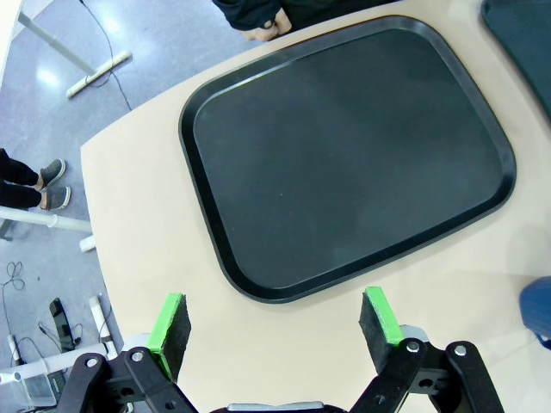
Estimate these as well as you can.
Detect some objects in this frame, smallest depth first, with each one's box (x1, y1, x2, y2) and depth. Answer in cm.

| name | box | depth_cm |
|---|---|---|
| black plastic tray | [180, 16, 516, 303] | 32.0 |
| gray shoe | [43, 187, 71, 211] | 143.6 |
| gray shoe | [40, 159, 66, 189] | 145.0 |

